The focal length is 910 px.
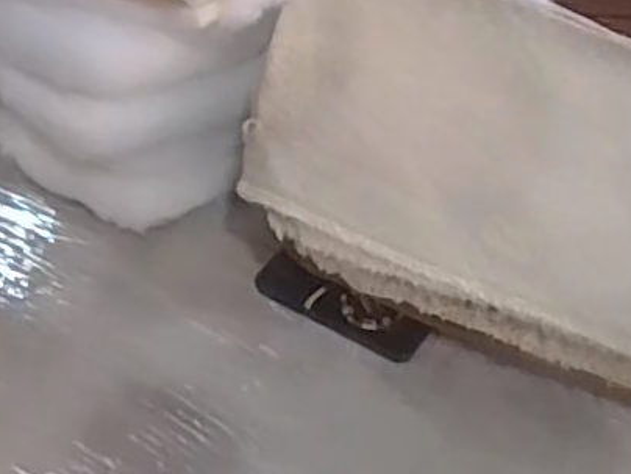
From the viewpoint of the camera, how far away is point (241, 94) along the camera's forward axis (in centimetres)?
84.0

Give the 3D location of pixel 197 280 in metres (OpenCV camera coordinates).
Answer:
(-0.108, 0.041, 0.849)

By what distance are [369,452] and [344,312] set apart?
0.457 feet

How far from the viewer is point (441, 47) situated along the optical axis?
2.555 ft

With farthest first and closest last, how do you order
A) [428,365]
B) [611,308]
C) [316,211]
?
[428,365], [316,211], [611,308]

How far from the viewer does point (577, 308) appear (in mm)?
638

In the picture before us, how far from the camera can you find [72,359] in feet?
2.531

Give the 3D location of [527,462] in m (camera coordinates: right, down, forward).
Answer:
(0.169, 0.179, 0.712)

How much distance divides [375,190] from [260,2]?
0.644 feet

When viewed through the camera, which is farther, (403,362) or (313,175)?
(403,362)

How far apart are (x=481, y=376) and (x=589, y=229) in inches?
6.80

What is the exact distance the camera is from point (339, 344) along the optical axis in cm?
80.0

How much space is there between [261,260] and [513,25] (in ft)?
1.039

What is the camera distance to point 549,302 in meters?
0.646

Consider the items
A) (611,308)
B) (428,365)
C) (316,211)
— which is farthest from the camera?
(428,365)

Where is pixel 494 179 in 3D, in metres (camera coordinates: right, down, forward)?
(0.141, -0.045, 0.708)

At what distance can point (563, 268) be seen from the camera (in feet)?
2.160

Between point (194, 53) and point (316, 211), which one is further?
point (194, 53)

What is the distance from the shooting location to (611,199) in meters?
0.686

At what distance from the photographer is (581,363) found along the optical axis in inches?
26.66

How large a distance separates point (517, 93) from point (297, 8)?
0.665 ft

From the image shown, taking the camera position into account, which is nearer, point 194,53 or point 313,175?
point 313,175

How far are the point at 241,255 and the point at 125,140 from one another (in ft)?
0.495
